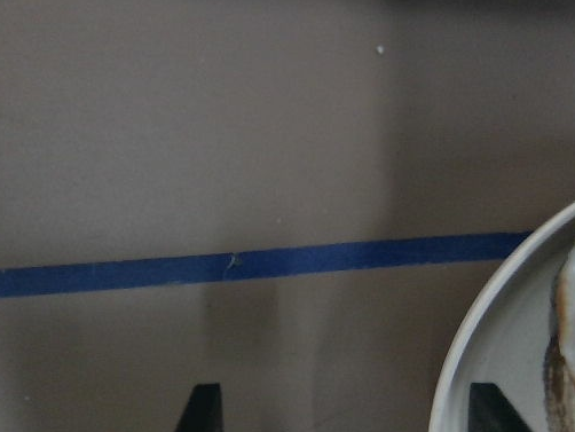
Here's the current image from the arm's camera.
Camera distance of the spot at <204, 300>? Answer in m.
0.185m

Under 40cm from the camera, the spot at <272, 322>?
Yes

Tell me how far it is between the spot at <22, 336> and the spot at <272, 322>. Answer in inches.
3.3in

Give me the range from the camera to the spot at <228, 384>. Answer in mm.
190mm

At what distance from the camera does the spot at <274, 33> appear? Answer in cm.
17.3cm

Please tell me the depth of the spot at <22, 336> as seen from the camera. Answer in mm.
182mm

